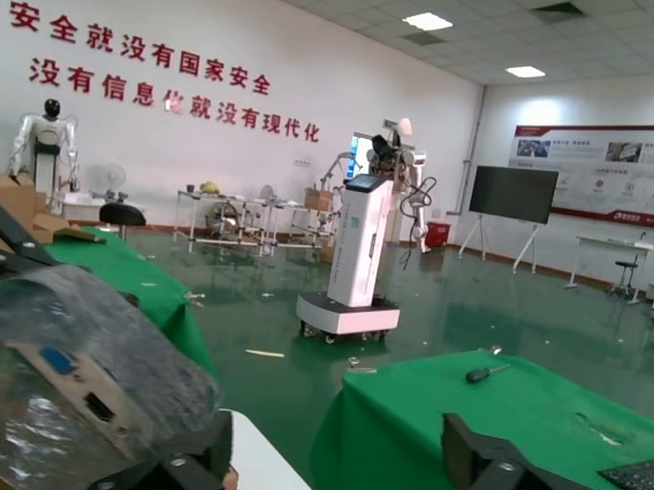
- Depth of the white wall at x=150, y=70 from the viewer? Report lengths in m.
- About 5.152 metres.
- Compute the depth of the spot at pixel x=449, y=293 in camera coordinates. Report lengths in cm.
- I'd say 526.3 centimetres.
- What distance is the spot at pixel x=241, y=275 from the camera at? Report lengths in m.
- 4.651 metres or so.
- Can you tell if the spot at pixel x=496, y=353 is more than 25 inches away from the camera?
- Yes
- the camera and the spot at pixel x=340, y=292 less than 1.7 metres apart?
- No
